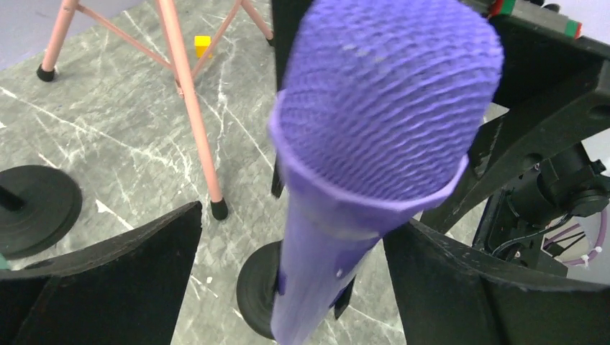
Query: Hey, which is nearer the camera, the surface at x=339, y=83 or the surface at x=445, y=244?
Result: The surface at x=339, y=83
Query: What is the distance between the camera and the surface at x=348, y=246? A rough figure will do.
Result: 10 cm
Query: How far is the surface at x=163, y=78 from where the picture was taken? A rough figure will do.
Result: 50 cm
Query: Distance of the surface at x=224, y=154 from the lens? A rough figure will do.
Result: 44 cm
